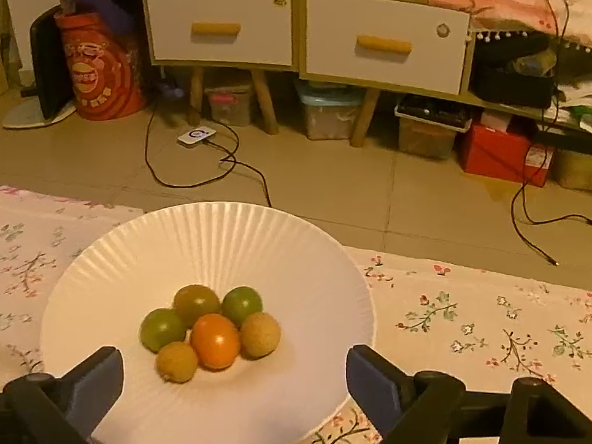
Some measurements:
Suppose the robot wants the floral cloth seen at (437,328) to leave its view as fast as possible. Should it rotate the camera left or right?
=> left
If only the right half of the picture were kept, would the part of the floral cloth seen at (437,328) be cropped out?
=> no
